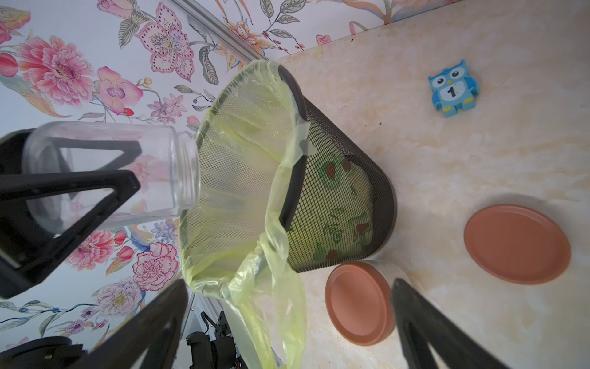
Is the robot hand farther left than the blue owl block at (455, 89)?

Yep.

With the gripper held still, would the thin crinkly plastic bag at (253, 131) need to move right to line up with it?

Yep.

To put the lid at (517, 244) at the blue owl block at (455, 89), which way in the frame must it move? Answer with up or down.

up

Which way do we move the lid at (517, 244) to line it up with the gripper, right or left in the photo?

left

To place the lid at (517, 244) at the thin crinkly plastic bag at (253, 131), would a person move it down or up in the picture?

up

